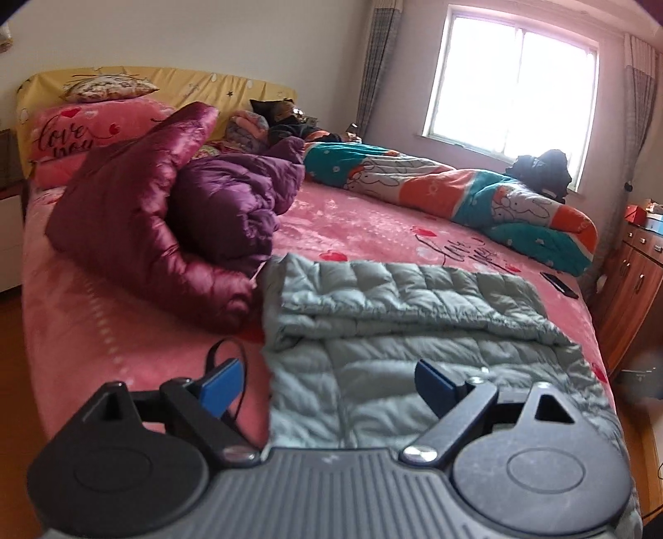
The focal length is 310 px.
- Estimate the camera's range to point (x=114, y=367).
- 223 mm or so.
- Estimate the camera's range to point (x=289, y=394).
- 239 mm or so.
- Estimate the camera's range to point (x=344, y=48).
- 2196 mm or so.
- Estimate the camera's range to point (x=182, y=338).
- 286 mm or so.
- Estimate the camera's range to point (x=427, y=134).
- 2386 mm or so.
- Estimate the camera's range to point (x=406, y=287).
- 368 mm or so.
